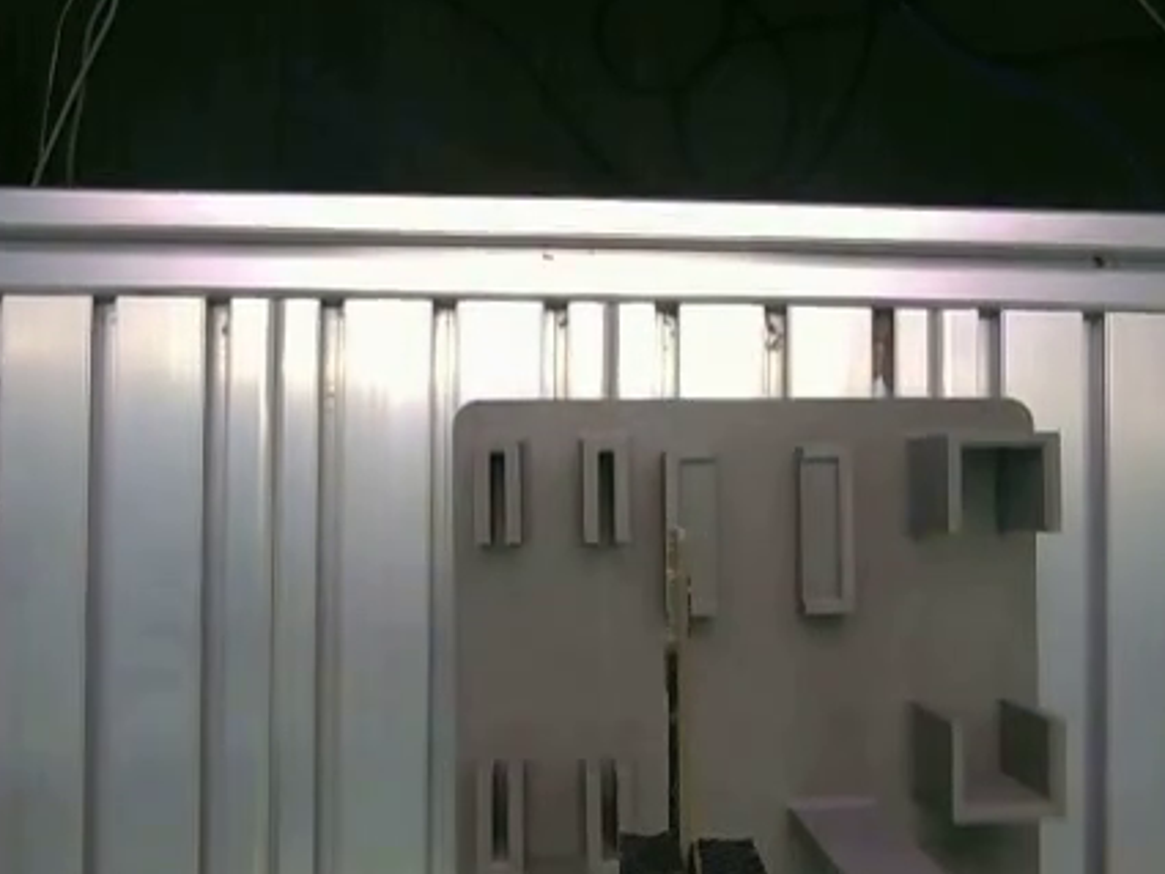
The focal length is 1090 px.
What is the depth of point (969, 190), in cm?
125.3
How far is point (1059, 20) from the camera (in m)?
1.27
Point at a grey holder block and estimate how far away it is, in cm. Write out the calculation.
Location: (982, 773)
Opposite edges: (914, 765), (1065, 760)
Size in the image = sqrt((1065 - 914)^2 + (765 - 760)^2) = 151 px
Real size ≈ 4.9 cm
Distance from the camera = focal length * real size / size in the image = 1090 * 4.9 / 151 = 35.4 cm
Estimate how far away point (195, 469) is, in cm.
38.1
